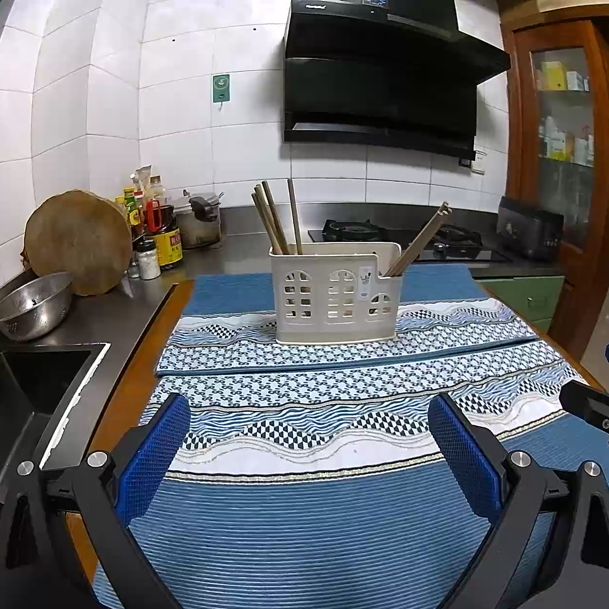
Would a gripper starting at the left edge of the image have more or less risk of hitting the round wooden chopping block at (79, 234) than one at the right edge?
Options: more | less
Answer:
more
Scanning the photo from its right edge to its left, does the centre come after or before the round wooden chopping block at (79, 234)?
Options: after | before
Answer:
before
